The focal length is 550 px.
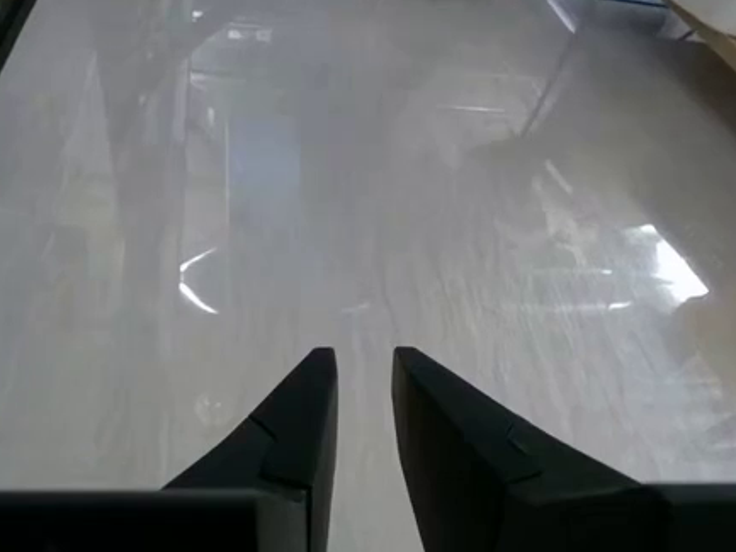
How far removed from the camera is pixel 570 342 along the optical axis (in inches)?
10.41

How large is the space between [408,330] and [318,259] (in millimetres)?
55

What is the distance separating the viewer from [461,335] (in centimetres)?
25.3

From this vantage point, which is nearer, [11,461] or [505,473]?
[505,473]

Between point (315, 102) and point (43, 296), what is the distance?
200 millimetres

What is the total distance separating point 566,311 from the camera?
0.907 ft

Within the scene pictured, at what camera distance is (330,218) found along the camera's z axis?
0.925 ft

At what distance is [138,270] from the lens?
23.5cm

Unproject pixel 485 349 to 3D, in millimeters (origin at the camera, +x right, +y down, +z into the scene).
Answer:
(52, 33, 251)

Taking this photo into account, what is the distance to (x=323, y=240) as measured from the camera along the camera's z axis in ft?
0.89

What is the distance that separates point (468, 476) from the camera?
0.235 ft

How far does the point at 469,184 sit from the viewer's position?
32.5cm

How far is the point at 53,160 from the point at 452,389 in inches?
10.11

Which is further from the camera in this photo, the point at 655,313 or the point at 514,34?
the point at 514,34

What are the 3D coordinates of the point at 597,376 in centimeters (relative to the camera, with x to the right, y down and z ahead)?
(10.2, 4.5, 25.6)

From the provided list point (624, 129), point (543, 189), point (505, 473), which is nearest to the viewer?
point (505, 473)

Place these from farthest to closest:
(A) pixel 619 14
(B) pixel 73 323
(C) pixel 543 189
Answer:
(A) pixel 619 14 → (C) pixel 543 189 → (B) pixel 73 323

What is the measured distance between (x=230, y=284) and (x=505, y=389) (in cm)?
12.7

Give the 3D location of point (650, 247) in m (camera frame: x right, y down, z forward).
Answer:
(0.157, -0.016, 0.323)

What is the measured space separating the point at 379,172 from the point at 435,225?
0.154 feet

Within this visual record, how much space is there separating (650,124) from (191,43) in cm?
32.6

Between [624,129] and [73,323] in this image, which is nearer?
[73,323]

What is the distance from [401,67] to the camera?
39.5cm
